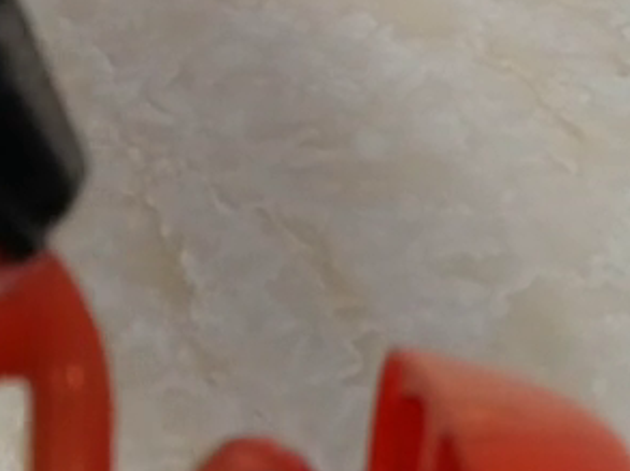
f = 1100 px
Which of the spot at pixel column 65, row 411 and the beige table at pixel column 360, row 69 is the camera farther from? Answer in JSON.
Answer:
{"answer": "beige table at pixel column 360, row 69"}
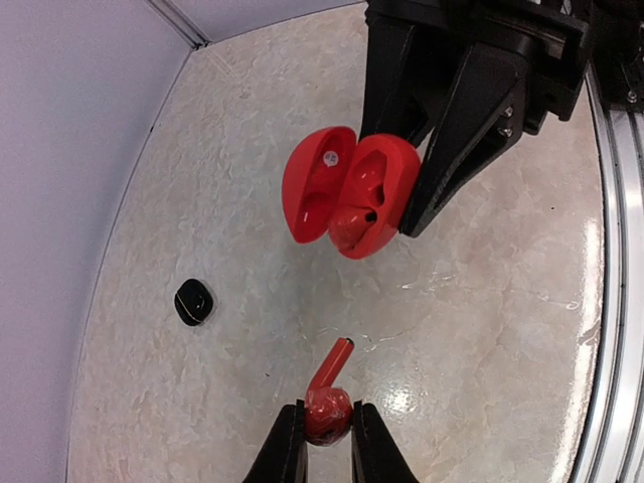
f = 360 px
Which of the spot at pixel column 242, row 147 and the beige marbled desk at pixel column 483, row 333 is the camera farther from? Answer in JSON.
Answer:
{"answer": "spot at pixel column 242, row 147"}
